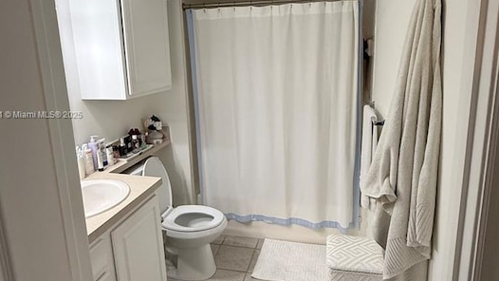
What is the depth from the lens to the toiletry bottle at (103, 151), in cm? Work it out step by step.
Opposite edges: (99, 139), (103, 168)
Actual size parallel to the image plane ≈ 18.3 cm
Size in the image = √((103 − 99)² + (168 − 139)²) = 29 px
Focal length ≈ 310 px
Distance from the camera = focal length × actual size ÷ size in the image = 310 × 18.3 ÷ 29 = 195.6 cm
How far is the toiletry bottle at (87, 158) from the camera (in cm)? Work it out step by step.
Opposite edges: (85, 143), (88, 175)
Actual size parallel to the image plane ≈ 19.5 cm
Size in the image = √((88 − 85)² + (175 − 143)²) = 32 px
Distance from the camera = focal length × actual size ÷ size in the image = 310 × 19.5 ÷ 32 = 188.9 cm
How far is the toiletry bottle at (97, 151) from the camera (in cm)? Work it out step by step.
Opposite edges: (95, 135), (97, 171)
Actual size parallel to the image plane ≈ 22.0 cm
Size in the image = √((97 − 95)² + (171 − 135)²) = 36 px
Distance from the camera = focal length × actual size ÷ size in the image = 310 × 22.0 ÷ 36 = 189.4 cm
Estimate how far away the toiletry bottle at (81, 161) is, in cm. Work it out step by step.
Opposite edges: (78, 146), (82, 179)
Actual size parallel to the image plane ≈ 19.9 cm
Size in the image = √((82 − 78)² + (179 − 146)²) = 33 px
Distance from the camera = focal length × actual size ÷ size in the image = 310 × 19.9 ÷ 33 = 186.9 cm
